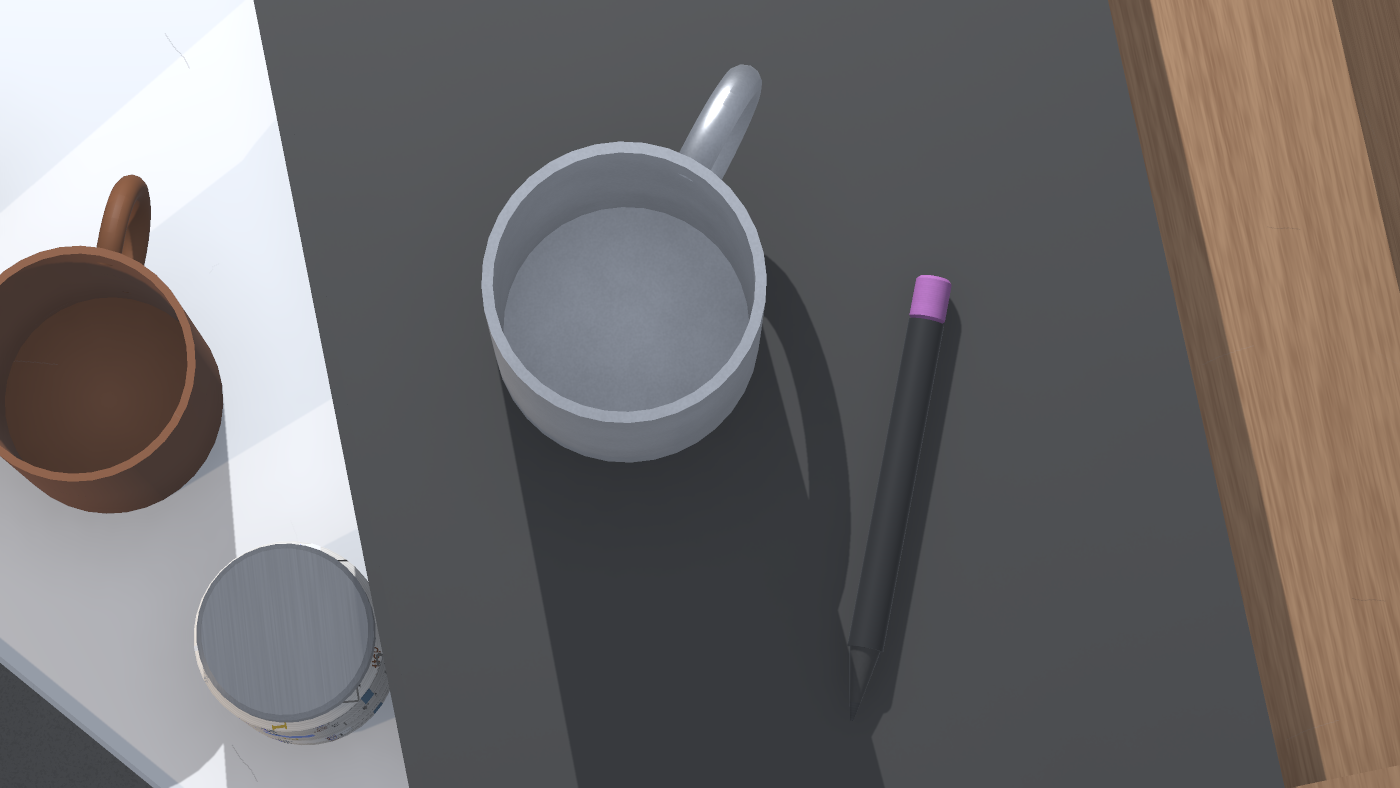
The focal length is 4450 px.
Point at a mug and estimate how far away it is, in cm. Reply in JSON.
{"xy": [631, 288], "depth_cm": 126.8}
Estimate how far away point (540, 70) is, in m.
1.280
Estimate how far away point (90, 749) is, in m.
2.680
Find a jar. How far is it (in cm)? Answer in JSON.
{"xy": [292, 643], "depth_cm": 163.5}
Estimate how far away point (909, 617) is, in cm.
125.9
